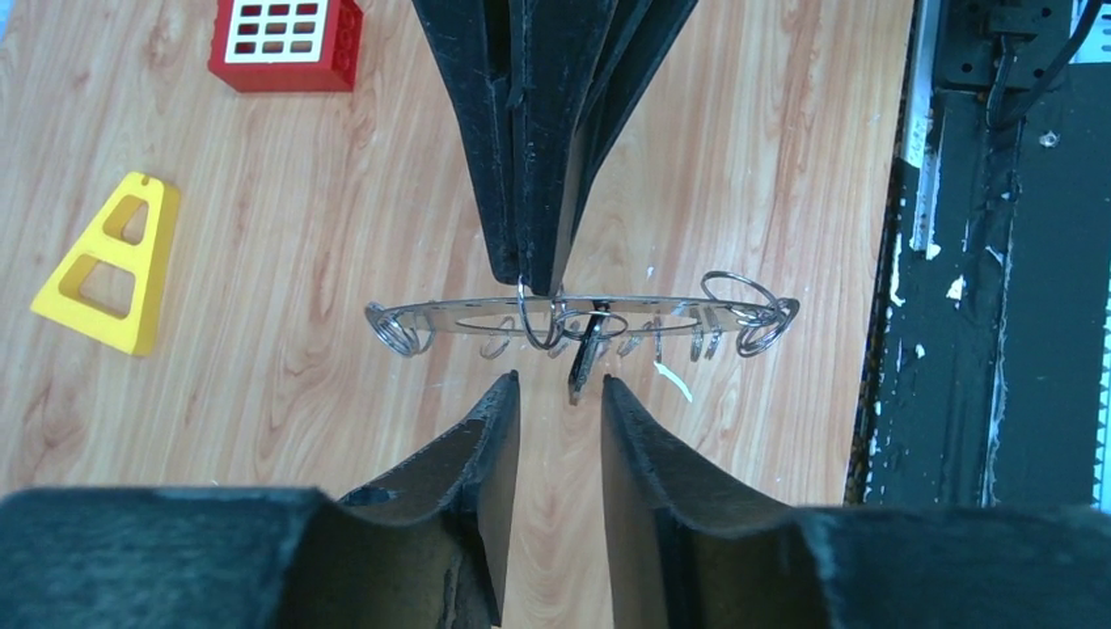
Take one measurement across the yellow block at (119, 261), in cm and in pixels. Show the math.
Actual size ≈ 12.4 cm
Endpoints: (87, 336), (156, 180)
Size in the image = √((156 - 87)² + (336 - 180)²) = 171 px
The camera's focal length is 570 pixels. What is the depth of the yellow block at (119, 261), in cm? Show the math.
Distance from the camera = focal length × actual size / size in the image = 570 × 12.4 / 171 = 41.3 cm
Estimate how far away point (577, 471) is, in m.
0.361
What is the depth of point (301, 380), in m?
0.395
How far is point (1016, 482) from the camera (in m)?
0.321
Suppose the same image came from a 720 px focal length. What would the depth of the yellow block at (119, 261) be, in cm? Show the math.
Distance from the camera = focal length × actual size / size in the image = 720 × 12.4 / 171 = 52.2 cm
